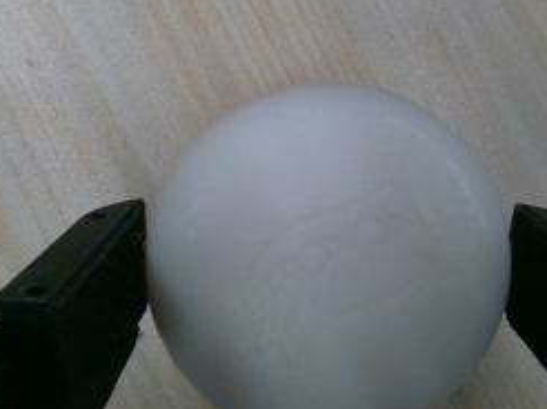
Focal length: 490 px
How wide is the white rounded soap, so I know how far to open the claw? Tell me briefly.
roughly 6.3 centimeters

If I'm looking through this camera, how far away is the white rounded soap? Tell me briefly.
Close to 8.0 centimeters.

